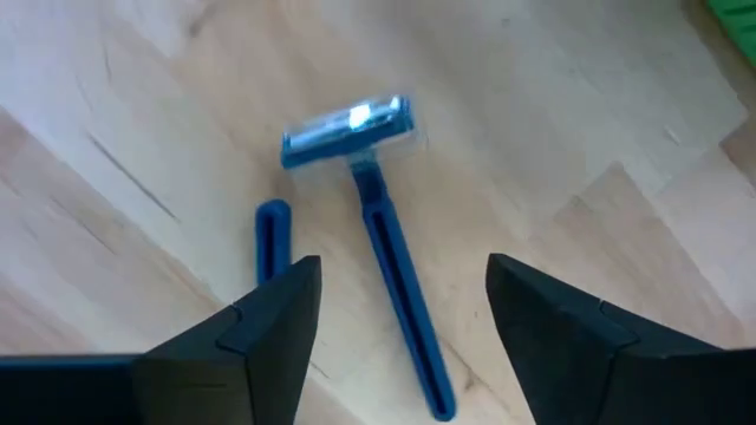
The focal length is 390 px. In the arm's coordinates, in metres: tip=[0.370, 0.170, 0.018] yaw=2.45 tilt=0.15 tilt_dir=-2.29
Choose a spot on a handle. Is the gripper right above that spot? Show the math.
Handle: pixel (272, 240)
Going straight down, the gripper lands at: (408, 255)
Gap right in the image: about -0.045 m
Gap up in the image: about 0.007 m
Image right, in the arm's axes = (cos(yaw), sin(yaw)) = (cos(2.45), sin(2.45)) = (-0.770, 0.638)
Image up, in the arm's axes = (-sin(yaw), cos(yaw)) = (-0.638, -0.770)
Move = gap right * image right + gap up * image up = -0.045 * (-0.770, 0.638) + 0.007 * (-0.638, -0.770) = (0.030, -0.034) m
Goal = tip + move = (0.370, 0.170) + (0.030, -0.034) = (0.400, 0.136) m
Distance to move = sqrt(0.030^2 + (-0.034)^2) = 0.045 m
Lined up (within 0.02 m)? 0.045 >= 0.02, so no
